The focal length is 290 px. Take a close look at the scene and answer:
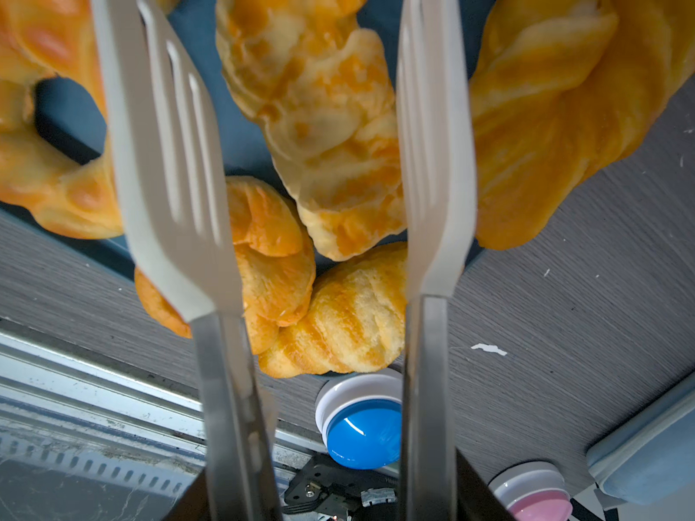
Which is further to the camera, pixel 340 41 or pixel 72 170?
pixel 72 170

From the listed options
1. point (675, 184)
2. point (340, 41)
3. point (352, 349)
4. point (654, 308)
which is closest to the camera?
point (340, 41)

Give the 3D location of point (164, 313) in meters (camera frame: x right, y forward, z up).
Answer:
(-0.089, 0.139, -0.024)

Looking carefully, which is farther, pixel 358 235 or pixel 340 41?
pixel 358 235

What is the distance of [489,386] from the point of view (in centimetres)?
26.5

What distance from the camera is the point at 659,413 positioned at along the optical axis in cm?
28.9

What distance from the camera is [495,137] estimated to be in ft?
0.44

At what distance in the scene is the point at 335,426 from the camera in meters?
0.22

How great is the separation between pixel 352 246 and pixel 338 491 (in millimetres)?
272

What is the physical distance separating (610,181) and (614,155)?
6.5 cm

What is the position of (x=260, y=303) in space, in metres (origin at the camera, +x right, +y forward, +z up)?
(-0.040, 0.132, -0.019)

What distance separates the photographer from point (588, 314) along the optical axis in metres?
0.24

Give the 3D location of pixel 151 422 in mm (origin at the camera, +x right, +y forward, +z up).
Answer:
(-163, 237, -126)

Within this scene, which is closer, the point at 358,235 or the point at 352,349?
the point at 358,235

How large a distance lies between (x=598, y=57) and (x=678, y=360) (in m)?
0.30

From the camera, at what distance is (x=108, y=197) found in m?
0.13

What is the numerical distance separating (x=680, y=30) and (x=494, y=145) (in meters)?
0.08

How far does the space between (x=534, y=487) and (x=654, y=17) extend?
37.4 cm

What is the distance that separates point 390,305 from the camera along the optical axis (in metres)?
0.16

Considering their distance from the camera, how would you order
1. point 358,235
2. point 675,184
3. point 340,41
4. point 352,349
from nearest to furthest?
1. point 340,41
2. point 358,235
3. point 352,349
4. point 675,184

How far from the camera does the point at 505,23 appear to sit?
0.13 m

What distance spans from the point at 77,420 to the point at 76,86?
0.23m

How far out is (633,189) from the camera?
0.20 meters
